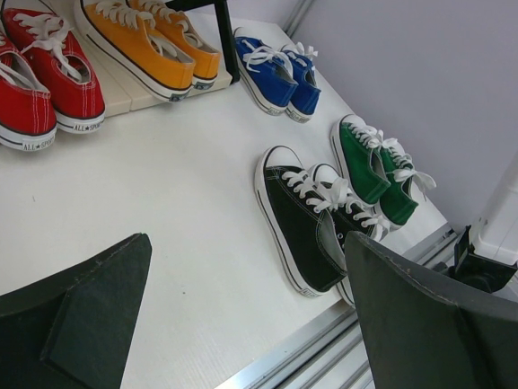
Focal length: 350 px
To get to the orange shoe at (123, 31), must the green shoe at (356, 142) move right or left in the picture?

left

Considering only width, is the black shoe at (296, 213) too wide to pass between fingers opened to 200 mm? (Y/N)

N

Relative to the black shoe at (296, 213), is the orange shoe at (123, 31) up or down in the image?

up

